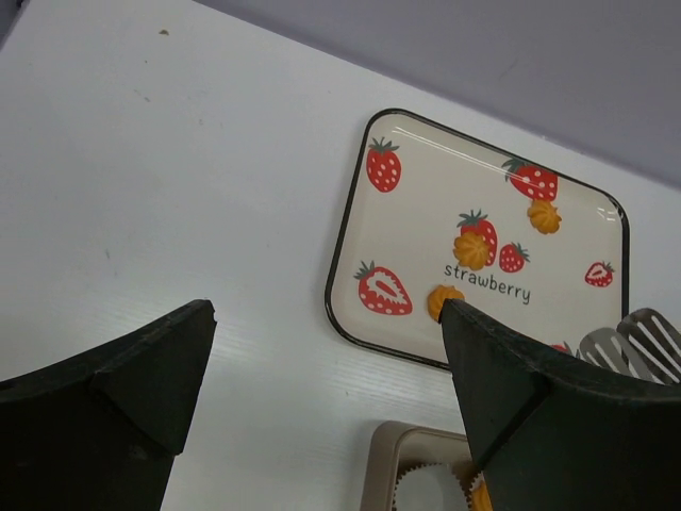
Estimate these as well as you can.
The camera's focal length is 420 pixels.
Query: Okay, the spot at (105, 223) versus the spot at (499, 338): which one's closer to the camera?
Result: The spot at (499, 338).
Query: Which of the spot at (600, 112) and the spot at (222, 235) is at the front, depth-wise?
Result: The spot at (222, 235).
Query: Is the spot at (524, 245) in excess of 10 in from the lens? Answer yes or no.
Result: Yes.
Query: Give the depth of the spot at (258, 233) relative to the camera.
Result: 15.6 in.
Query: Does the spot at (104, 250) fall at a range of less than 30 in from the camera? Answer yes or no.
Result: Yes.
